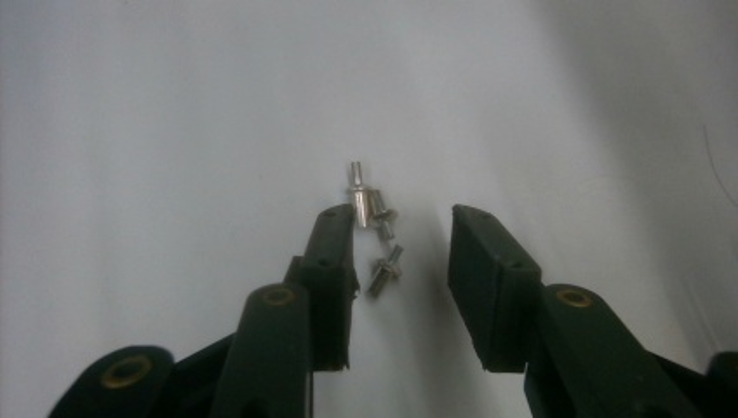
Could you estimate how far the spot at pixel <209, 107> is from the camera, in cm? 13.4 cm
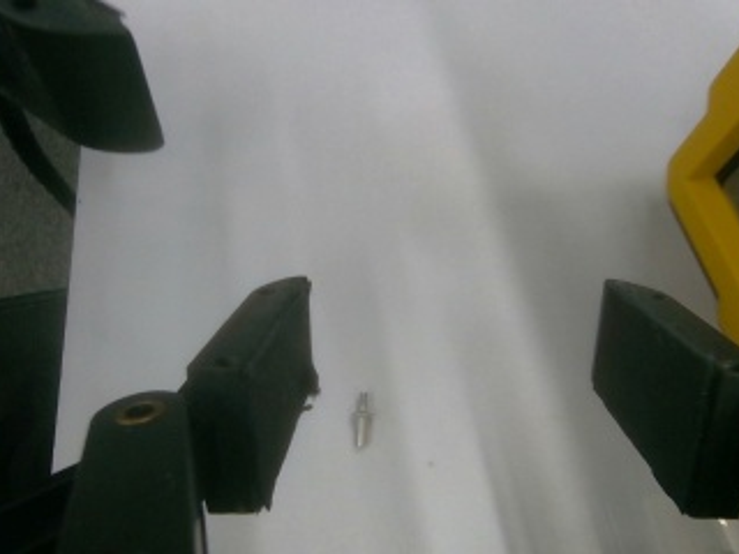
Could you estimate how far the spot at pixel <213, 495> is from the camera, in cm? 7.3 cm
